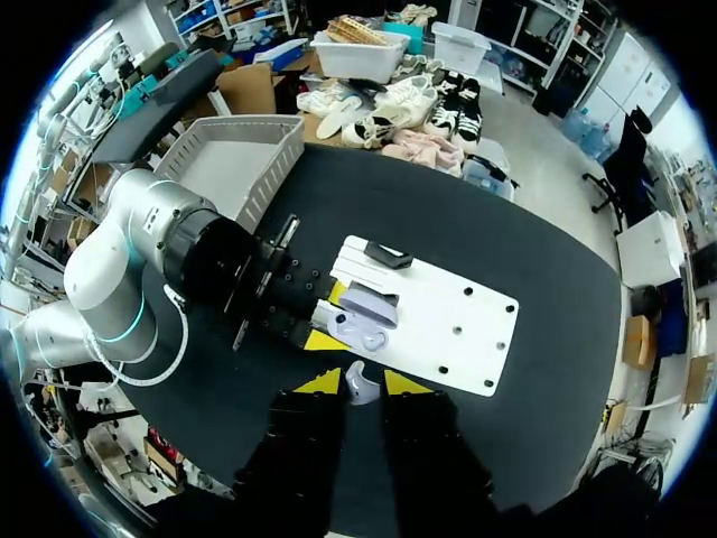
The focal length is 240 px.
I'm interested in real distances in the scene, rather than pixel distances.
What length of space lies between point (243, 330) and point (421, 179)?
37.4cm

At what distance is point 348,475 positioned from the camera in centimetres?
27.7

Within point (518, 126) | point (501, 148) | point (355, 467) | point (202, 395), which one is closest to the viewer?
point (355, 467)

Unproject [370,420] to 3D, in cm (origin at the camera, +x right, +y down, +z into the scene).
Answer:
(1.0, 20.1, 29.9)

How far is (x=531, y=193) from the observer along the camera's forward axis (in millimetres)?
1277

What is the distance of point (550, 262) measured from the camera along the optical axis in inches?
13.79

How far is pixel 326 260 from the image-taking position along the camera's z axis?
1.176ft

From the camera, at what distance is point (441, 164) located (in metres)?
0.602

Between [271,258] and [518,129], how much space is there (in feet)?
7.759

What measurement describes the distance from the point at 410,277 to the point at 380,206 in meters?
0.132

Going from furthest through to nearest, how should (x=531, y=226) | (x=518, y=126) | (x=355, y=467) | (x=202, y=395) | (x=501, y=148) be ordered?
(x=518, y=126) > (x=501, y=148) > (x=531, y=226) > (x=202, y=395) > (x=355, y=467)

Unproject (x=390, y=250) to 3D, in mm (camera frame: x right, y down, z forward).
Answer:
(41, -47, 359)

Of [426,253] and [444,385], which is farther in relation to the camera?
[426,253]

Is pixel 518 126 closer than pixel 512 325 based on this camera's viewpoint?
No

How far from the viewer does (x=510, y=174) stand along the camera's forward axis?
1.315 meters

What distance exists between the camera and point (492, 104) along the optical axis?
1.543 metres

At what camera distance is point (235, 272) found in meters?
0.183

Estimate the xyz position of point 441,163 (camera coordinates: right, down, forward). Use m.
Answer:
(0.229, -0.346, 0.602)

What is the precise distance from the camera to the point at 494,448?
0.906 feet

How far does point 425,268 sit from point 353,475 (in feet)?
1.137

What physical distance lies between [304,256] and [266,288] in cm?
17.3

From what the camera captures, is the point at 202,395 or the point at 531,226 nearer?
the point at 202,395

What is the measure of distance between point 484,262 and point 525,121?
2.372 m
